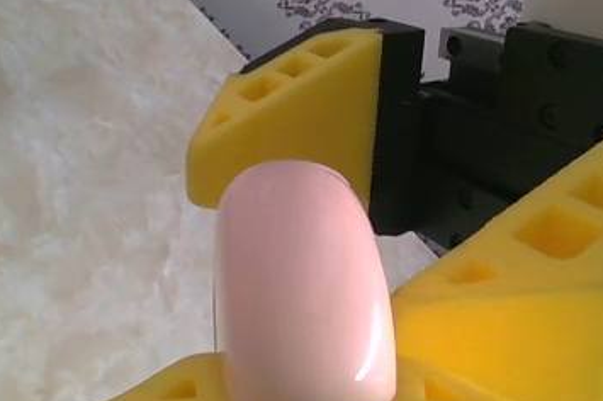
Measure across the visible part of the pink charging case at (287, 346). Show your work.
True size ≈ 2.0 cm
Edge pixels: (221, 351), (394, 338)
Size in pixels = sqrt((394 - 221)^2 + (351 - 338)^2) = 173 px
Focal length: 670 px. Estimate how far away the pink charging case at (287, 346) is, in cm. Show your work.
Distance from the camera = focal length * true size / size in pixels = 670 * 2.0 / 173 = 7.7 cm
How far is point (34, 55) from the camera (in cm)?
46.8
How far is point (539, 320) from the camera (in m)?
0.093
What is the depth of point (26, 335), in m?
0.338
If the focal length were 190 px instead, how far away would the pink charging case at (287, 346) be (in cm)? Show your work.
Distance from the camera = focal length * true size / size in pixels = 190 * 2.0 / 173 = 2.2 cm
